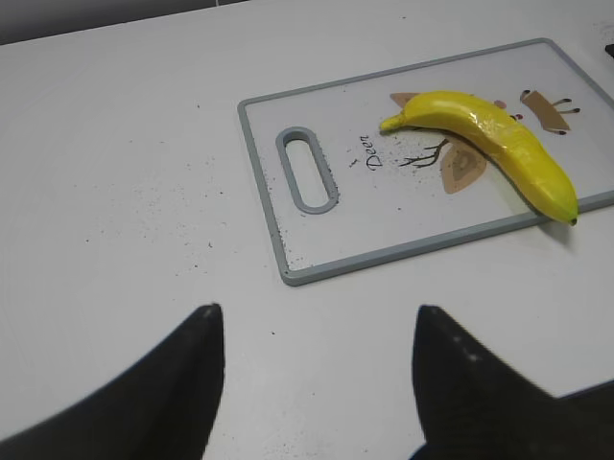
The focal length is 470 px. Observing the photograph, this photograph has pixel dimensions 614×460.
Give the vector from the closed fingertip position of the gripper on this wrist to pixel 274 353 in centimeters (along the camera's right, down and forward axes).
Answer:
(-2.7, 6.6, 21.7)

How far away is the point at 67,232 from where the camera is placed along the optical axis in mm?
406

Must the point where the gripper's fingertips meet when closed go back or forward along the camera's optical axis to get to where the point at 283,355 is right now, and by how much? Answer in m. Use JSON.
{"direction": "forward", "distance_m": 0.216}

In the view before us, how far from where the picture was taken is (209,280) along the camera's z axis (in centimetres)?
37.3

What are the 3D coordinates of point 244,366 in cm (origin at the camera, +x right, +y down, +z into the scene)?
(-4.6, 10.6, 33.2)

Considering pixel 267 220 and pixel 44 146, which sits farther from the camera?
pixel 44 146

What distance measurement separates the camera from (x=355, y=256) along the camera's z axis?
373 millimetres

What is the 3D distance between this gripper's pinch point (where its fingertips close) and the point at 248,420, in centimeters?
22.1

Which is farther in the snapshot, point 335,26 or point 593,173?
point 335,26

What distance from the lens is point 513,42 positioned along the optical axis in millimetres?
540

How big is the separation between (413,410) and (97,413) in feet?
0.912

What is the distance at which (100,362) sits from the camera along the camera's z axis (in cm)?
33.7

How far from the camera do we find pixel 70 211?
0.419 metres

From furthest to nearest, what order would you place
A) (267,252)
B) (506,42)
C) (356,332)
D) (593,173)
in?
(506,42) → (593,173) → (267,252) → (356,332)

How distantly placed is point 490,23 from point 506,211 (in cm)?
28.5

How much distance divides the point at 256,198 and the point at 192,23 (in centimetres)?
29.7

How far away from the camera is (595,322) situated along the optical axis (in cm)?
34.2

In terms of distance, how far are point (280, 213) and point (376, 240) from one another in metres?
0.085

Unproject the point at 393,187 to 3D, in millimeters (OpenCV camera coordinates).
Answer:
(74, -25, 415)

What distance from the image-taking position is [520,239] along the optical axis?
0.387 meters

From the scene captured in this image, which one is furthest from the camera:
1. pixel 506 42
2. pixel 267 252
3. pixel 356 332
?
pixel 506 42

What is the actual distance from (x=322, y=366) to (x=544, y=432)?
0.270m

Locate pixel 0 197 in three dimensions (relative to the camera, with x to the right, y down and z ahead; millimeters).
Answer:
(-280, -16, 431)

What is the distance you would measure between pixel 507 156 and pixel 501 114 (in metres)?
0.043

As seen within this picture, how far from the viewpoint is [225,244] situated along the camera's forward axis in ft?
1.287

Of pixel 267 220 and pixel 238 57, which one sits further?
pixel 238 57

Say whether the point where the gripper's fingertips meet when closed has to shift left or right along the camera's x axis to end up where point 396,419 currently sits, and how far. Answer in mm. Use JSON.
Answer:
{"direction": "right", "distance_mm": 54}
